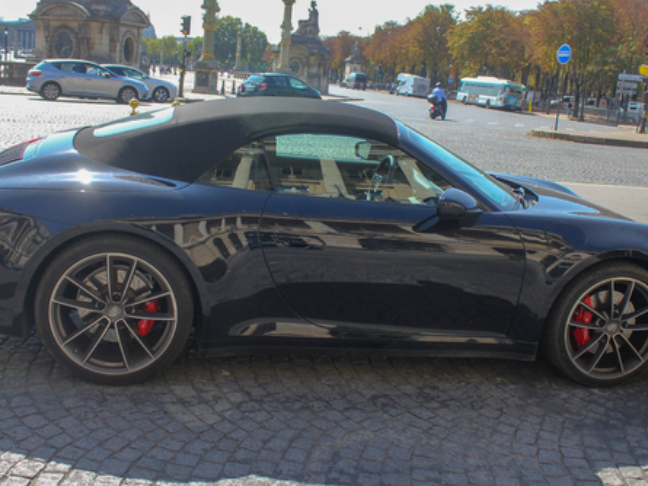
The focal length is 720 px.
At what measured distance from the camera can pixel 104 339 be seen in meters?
3.44

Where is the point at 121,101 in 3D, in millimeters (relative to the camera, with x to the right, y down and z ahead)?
(-7499, -5261, 26561)

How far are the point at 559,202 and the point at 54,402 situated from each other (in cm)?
282

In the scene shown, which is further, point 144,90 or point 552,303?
point 144,90

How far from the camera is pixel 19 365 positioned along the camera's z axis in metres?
3.57

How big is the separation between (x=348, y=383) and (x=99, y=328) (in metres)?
1.24

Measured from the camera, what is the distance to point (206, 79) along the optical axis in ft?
144

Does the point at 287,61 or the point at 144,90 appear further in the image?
the point at 287,61

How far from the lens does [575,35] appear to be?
49.8 metres

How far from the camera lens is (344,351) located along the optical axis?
11.6ft

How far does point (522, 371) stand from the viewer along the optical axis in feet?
13.0

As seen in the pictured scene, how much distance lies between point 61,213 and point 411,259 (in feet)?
5.34

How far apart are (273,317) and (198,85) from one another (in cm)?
4281

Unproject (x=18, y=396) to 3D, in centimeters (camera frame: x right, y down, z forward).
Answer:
(-137, 69, 325)

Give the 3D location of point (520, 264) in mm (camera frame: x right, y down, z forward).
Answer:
(960, 103, 3532)

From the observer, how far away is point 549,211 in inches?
148

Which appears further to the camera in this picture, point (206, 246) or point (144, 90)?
point (144, 90)

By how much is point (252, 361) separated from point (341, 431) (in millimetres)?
846

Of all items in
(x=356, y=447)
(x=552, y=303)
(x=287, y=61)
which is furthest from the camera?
(x=287, y=61)

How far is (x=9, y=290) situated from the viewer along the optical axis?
3300mm

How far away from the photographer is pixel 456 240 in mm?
3467

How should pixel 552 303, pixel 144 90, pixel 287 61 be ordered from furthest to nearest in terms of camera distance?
pixel 287 61 > pixel 144 90 > pixel 552 303

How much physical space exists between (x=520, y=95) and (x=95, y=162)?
58473 millimetres
